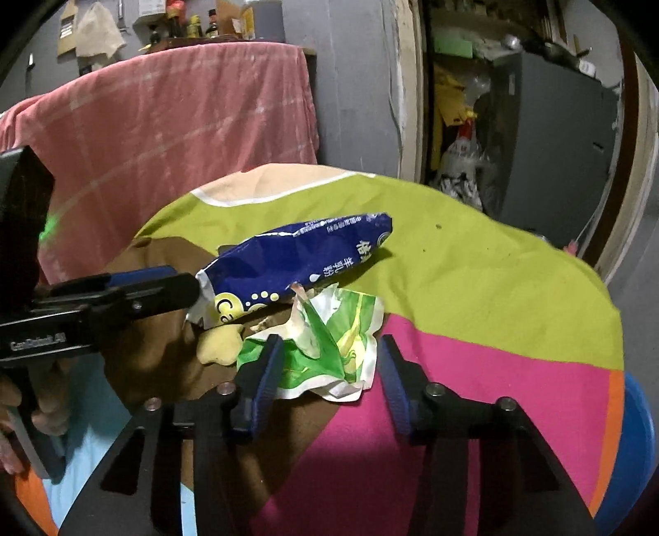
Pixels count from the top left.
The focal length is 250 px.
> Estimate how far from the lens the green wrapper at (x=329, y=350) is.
around 0.120 m
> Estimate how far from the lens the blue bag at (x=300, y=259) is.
around 0.155 m
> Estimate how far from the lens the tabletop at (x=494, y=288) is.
around 0.145 m
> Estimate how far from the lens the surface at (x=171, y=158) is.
around 0.268 m
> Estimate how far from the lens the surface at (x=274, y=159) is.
around 0.445 m
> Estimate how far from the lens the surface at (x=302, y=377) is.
around 0.113 m
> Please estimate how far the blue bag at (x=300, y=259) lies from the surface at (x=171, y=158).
around 0.268 m
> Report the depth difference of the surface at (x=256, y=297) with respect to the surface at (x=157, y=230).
around -0.098 m
